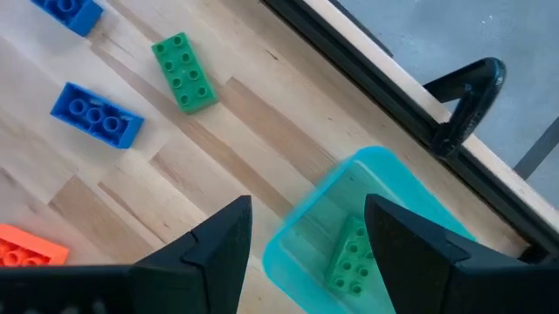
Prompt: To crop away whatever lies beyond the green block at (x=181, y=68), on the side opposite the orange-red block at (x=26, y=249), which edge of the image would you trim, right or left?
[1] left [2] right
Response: [2]

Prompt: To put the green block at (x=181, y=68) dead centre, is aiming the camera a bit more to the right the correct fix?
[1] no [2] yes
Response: [1]

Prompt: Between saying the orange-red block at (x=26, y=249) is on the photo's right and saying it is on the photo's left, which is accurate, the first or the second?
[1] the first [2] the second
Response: [2]

